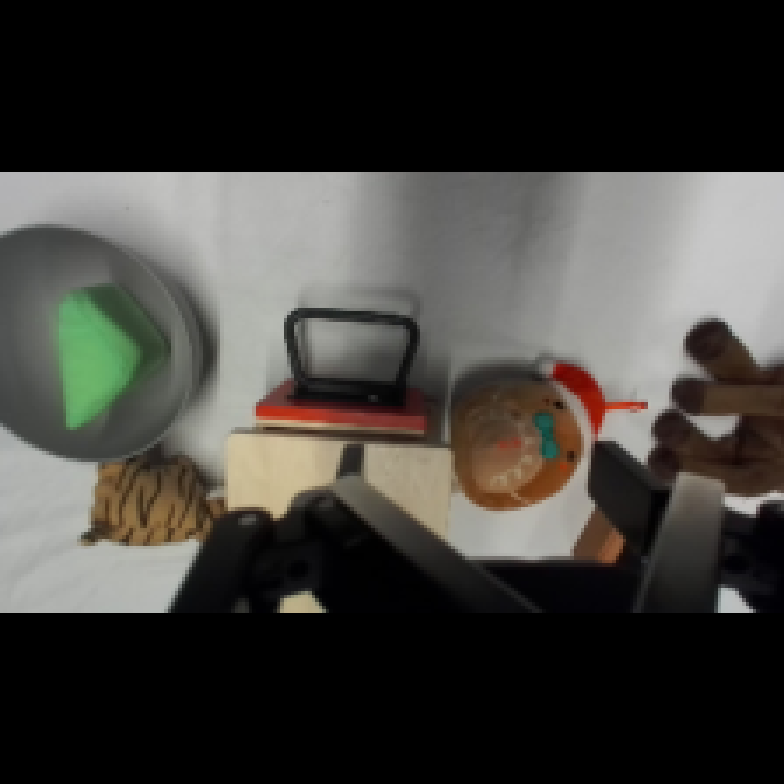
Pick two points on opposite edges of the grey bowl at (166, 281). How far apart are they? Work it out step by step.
Real size ~ 17.7 cm
Opposite edges: (104, 460), (105, 239)
Size in pixels = sqrt((105 - 104)**2 + (460 - 239)**2) = 221 px
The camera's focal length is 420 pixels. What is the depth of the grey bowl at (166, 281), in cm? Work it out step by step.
Distance from the camera = focal length * real size / size in pixels = 420 * 17.7 / 221 = 33.6 cm
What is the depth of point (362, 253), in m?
0.354
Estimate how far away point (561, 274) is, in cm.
35.9
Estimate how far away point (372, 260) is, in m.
0.356
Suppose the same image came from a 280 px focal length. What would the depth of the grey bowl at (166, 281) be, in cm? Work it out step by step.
Distance from the camera = focal length * real size / size in pixels = 280 * 17.7 / 221 = 22.4 cm
